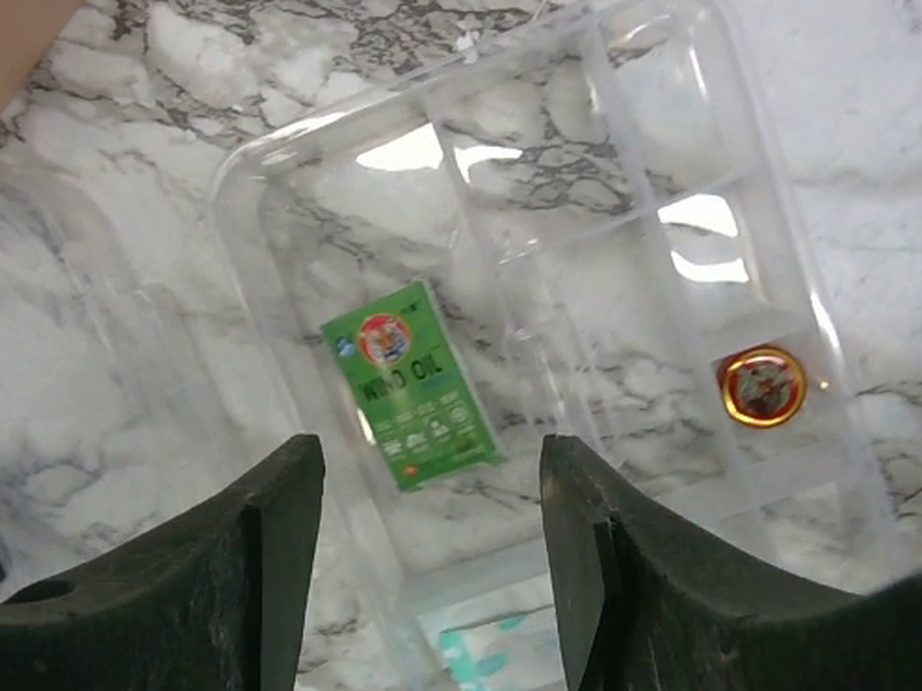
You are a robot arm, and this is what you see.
> How long is the green packet, measured along its longest visible side?
~2.2 inches
> Width across the green packet, please.
~1.3 inches
> How far back from the lens is the round gold tin?
~8.7 inches
> how wide would u say the round gold tin is
~1.0 inches
